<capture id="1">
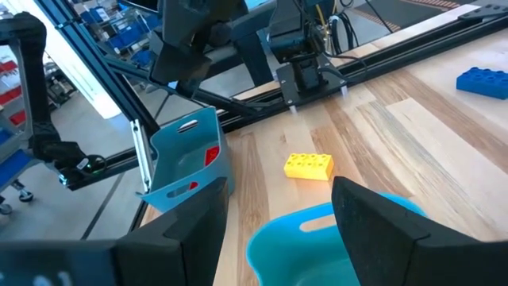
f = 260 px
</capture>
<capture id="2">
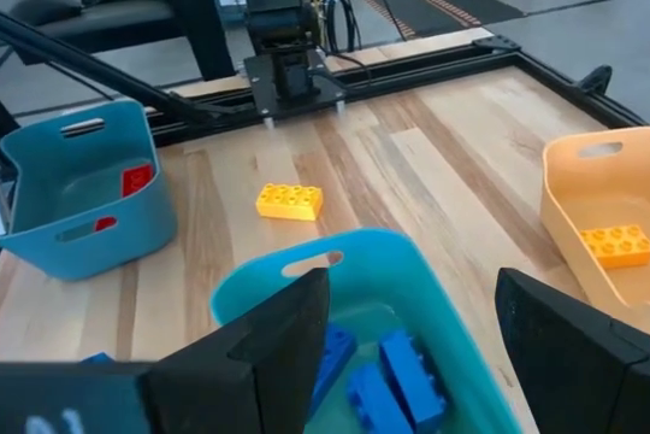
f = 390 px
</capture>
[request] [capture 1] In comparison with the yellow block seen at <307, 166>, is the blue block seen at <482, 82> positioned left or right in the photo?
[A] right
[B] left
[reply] [A]
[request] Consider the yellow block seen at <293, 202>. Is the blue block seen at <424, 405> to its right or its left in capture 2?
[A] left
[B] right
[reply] [B]
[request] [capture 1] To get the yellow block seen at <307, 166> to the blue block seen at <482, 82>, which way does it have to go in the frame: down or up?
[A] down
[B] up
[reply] [B]
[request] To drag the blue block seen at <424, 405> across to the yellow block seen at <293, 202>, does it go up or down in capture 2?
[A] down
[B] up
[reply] [B]
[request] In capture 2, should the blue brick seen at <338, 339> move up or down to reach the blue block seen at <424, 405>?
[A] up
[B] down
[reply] [B]
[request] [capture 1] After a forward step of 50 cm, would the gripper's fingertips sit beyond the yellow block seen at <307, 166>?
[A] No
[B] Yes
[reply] [B]
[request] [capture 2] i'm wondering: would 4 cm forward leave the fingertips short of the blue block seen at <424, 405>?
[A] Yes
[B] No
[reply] [A]
